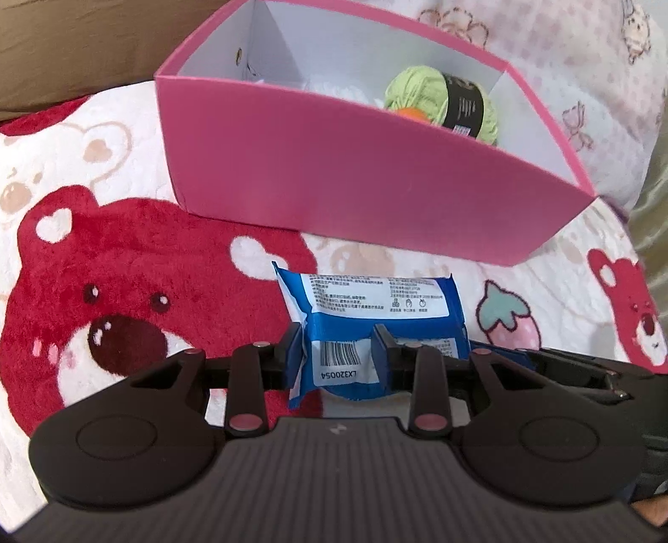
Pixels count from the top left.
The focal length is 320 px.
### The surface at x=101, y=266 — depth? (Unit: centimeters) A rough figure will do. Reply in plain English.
From the viewpoint of this photo, the surface at x=101, y=266 is 17 cm away.

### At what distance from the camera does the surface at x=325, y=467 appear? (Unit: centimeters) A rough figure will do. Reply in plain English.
The estimated depth of the surface at x=325, y=467 from the camera is 5 cm.

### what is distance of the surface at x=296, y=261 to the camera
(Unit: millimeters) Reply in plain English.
The surface at x=296, y=261 has a depth from the camera of 211 mm.

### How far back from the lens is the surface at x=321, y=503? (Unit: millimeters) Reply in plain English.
The surface at x=321, y=503 is at a depth of 42 mm.

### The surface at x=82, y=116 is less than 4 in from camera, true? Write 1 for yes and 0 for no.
0

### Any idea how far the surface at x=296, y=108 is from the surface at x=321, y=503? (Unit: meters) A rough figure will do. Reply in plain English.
distance from the surface at x=296, y=108 to the surface at x=321, y=503 is roughly 0.14 m

